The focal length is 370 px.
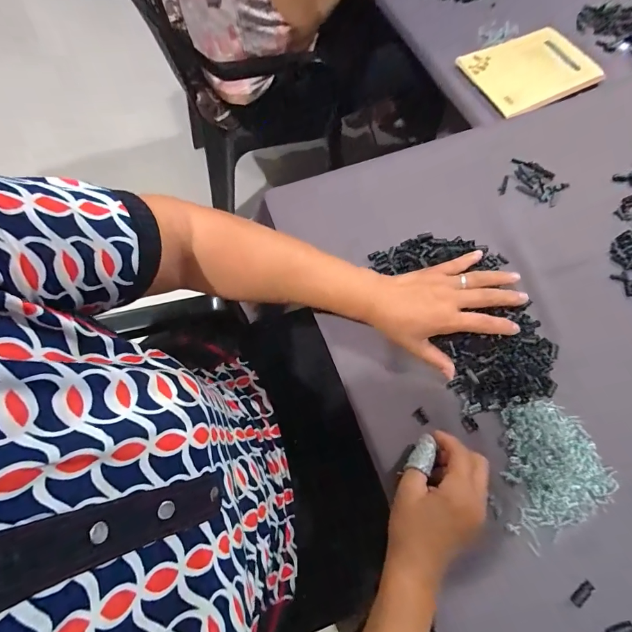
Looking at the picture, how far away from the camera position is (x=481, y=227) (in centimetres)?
52.8

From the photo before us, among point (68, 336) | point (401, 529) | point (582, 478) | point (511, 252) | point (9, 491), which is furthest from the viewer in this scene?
point (511, 252)

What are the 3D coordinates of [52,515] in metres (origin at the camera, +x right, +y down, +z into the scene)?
(-0.126, 0.096, 0.177)

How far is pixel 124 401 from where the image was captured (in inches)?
8.99

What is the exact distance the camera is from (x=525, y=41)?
25.94 inches

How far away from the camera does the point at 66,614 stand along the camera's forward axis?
0.167m

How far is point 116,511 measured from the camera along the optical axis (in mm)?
203

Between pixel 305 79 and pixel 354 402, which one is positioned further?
pixel 305 79

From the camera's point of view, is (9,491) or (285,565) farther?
(285,565)

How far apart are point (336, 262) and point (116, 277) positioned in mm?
211

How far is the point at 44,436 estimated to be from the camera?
187 millimetres

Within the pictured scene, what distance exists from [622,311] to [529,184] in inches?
8.19

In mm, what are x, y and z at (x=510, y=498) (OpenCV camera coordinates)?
(201, 189, 381)

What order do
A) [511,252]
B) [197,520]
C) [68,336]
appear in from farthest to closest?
[511,252] > [197,520] > [68,336]

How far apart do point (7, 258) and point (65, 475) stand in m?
0.117

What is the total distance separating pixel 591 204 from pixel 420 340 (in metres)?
0.347

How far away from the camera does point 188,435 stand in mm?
253

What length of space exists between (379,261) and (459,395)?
0.186 metres

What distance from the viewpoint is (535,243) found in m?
0.506

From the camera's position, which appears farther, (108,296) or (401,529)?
(401,529)

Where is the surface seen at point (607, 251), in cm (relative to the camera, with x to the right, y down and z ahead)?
(39.0, -8.6, 49.1)

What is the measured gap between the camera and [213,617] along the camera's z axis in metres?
0.221

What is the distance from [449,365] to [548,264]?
219mm
